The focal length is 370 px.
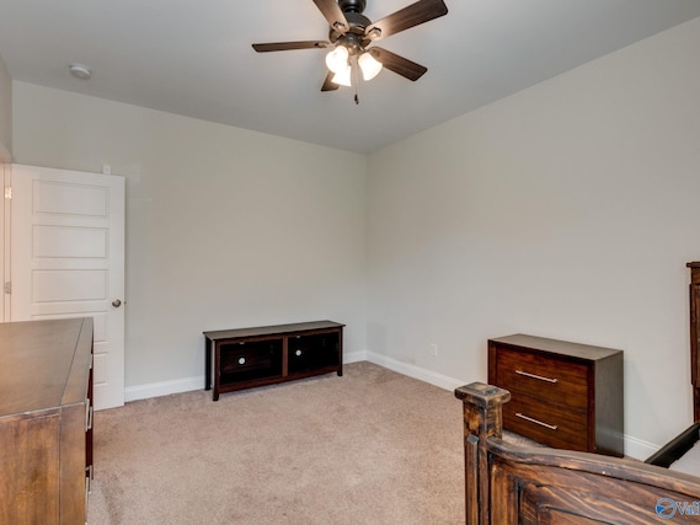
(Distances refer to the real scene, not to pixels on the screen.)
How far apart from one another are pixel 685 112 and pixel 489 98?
1340mm

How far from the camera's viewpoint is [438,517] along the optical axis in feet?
6.04

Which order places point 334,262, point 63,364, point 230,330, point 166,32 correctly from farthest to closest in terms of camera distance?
point 334,262
point 230,330
point 166,32
point 63,364

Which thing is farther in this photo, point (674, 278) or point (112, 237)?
point (112, 237)

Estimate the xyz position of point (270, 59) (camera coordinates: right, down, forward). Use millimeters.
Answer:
(-557, -1407, 2569)

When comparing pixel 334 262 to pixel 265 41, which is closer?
pixel 265 41

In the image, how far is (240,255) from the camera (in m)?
3.88

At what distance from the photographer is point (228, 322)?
3790 millimetres

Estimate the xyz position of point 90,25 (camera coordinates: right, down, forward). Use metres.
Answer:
(-1.55, -1.42, 2.18)

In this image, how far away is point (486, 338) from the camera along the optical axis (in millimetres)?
3370

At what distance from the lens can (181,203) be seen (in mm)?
3532

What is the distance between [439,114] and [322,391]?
2859mm

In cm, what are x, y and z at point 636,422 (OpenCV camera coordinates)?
(183, 102, 246)

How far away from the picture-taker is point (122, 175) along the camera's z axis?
326cm

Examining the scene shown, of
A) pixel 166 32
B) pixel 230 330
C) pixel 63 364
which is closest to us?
pixel 63 364

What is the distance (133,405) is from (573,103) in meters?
4.24

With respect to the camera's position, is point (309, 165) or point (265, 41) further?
point (309, 165)

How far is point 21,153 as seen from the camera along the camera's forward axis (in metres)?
2.87

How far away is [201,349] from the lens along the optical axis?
3620mm

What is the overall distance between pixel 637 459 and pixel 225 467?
261cm

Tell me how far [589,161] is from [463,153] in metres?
1.14

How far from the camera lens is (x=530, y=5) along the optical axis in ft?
6.80

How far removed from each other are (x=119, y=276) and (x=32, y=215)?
2.49 ft
